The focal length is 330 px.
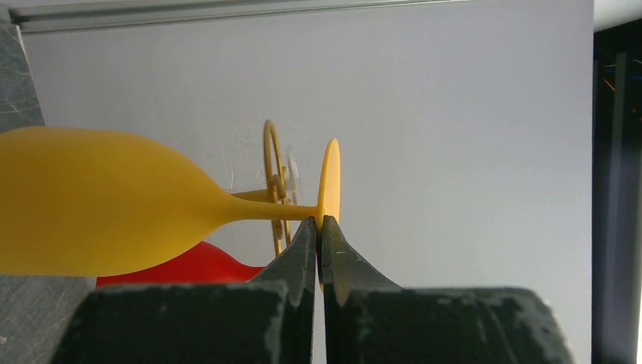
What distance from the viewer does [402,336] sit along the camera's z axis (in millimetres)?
31

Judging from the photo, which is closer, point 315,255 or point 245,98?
point 315,255

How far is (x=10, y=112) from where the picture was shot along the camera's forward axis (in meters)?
0.412

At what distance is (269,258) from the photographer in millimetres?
594

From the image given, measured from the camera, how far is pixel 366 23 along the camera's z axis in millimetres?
551

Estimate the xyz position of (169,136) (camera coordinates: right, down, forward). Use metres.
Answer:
(-0.259, -0.078, 0.540)

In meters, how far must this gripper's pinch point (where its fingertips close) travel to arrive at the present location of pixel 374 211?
0.461

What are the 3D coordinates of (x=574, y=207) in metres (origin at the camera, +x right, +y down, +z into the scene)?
(0.493, 0.048, 0.642)

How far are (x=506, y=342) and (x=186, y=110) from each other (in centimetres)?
58.0

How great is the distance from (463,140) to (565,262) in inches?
13.43

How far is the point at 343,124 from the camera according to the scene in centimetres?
57.2

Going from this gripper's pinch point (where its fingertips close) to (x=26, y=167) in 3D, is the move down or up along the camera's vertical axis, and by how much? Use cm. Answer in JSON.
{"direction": "up", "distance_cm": 2.6}

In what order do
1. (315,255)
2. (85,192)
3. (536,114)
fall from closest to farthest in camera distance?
(315,255) → (85,192) → (536,114)

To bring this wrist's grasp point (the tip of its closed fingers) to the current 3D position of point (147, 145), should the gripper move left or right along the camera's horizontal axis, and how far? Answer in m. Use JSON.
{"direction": "left", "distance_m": 0.090}

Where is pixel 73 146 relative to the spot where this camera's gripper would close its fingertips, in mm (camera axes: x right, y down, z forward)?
(-120, -36, 7)

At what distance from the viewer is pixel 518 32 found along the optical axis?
57.6cm

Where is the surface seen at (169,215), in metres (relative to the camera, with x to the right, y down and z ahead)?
(-0.075, 0.015, 0.155)

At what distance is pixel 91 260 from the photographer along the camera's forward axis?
5.97 inches

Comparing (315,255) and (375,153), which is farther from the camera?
(375,153)

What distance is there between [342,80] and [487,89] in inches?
10.48

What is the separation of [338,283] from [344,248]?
1.10 inches

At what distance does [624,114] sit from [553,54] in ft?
4.330

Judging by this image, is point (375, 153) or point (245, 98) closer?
point (245, 98)

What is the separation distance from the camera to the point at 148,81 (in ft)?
1.717

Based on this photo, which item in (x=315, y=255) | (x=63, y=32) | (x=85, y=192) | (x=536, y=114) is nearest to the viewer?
(x=315, y=255)

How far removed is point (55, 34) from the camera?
490 millimetres

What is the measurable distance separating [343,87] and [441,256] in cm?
36.6
